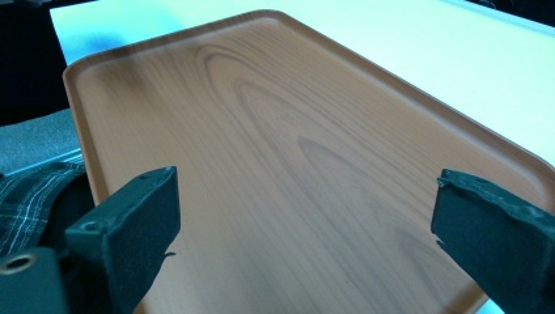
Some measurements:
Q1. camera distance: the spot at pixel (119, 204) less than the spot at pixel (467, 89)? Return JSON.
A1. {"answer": true}

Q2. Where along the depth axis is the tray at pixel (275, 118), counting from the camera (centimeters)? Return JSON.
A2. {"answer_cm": 24.9}

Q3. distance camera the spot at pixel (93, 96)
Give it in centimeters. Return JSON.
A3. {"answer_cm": 28.2}

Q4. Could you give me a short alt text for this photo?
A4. An empty wood-patterned tray lies on a pale, bright surface, seen between two dark gripper fingers.

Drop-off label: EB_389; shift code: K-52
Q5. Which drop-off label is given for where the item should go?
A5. EB_389

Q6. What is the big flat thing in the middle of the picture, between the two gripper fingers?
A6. A wood-grain tray

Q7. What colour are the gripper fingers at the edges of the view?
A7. The gripper fingers are a dark, blackish teal.

